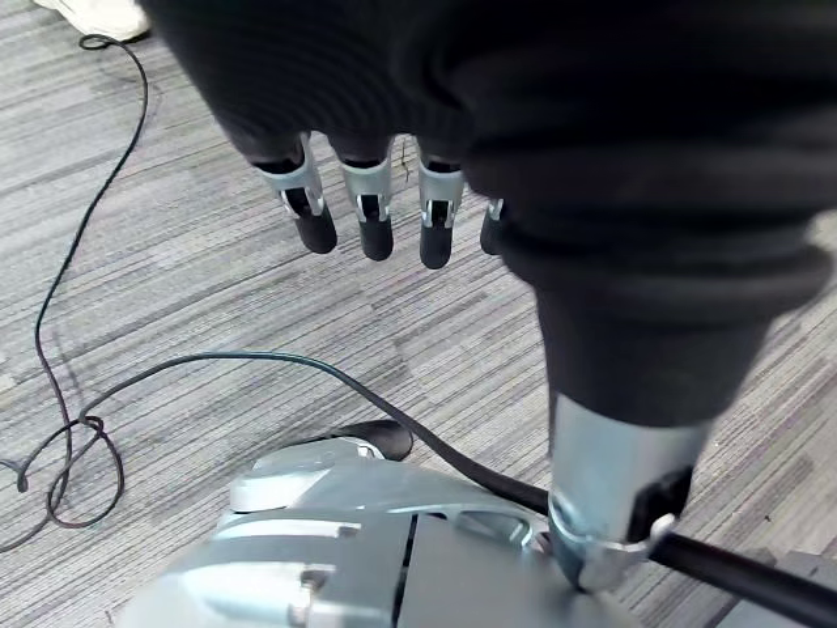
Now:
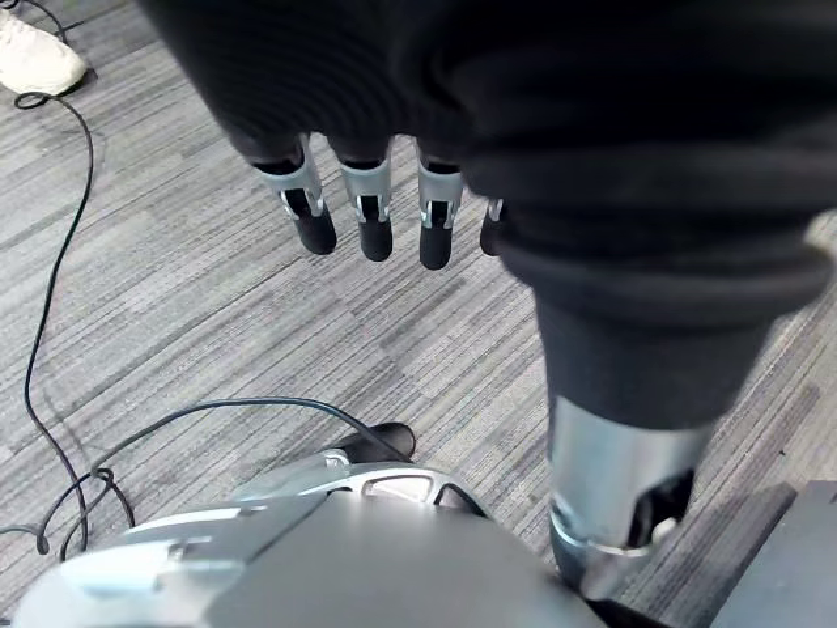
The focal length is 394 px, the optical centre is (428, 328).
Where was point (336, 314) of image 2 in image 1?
[356, 305]
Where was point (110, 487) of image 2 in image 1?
[100, 436]
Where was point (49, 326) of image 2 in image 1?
[73, 265]
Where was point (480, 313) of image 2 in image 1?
[496, 329]
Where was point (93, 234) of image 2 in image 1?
[132, 184]
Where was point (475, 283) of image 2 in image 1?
[496, 299]
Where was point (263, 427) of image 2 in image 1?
[267, 401]
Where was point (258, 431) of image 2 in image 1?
[261, 404]
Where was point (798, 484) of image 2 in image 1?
[778, 552]
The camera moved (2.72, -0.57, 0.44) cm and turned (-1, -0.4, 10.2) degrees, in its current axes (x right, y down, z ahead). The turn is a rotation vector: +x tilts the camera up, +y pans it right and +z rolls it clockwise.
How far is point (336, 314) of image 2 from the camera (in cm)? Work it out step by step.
In image 1: (356, 305)
Lens distortion: small
With the camera's turn undone = (356, 305) rotated by (1, 0.4, -10.2) degrees = (355, 311)
Parallax in x = 355 - 336 = 19 px
Pixels from centre = 355 - 428 = -73 px
Depth = (focal length × move right - pixels from centre × move ahead) / parallax = (394 × 2.72 - (-73) × 0.44) / 19 = (1071.68 - (-32.12)) / 19 = 1103.8 / 19 = 58.1 cm
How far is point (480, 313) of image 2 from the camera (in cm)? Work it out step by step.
In image 1: (496, 329)
Lens distortion: small
With the camera's turn undone = (496, 329) rotated by (1, 0.4, -10.2) degrees = (497, 310)
Parallax in x = 497 - 480 = 17 px
Pixels from centre = 497 - 428 = 69 px
Depth = (focal length × move right - pixels from centre × move ahead) / parallax = (394 × 2.72 - 69 × 0.44) / 17 = (1071.68 - 30.36) / 17 = 1041.32 / 17 = 61.3 cm
